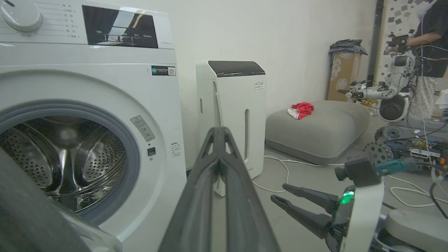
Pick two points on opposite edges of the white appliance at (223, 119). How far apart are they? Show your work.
Physical span ≈ 39.1 cm
Edges: (199, 120), (265, 118)
Span in the image = √((265 − 199)² + (120 − 118)²) = 66 px
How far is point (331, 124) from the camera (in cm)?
114.6
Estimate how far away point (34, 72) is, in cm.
30.7
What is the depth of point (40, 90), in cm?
31.8
